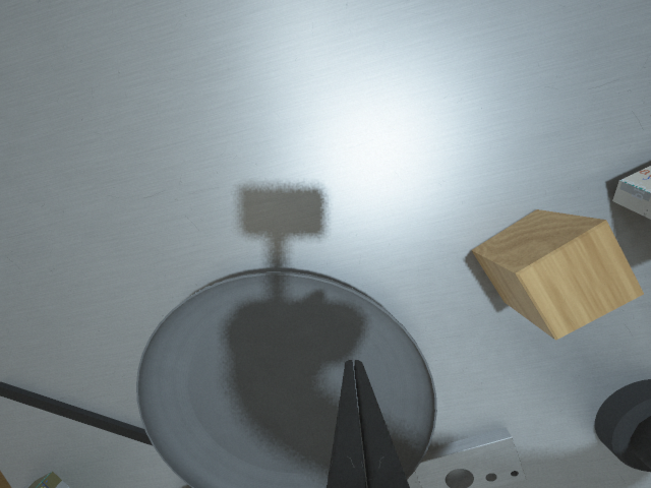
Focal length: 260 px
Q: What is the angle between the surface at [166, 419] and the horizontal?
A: ~27 deg.
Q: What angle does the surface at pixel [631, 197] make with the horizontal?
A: ~90 deg.
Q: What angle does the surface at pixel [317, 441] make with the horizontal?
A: ~0 deg.
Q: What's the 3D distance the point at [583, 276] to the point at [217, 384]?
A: ~315 mm.
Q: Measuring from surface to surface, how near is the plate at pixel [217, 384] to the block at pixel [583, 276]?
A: ~82 mm.
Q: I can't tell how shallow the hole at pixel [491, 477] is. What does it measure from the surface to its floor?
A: ~5 mm.
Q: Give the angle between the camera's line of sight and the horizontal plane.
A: ~76 deg.
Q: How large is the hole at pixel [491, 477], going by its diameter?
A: ~11 mm.
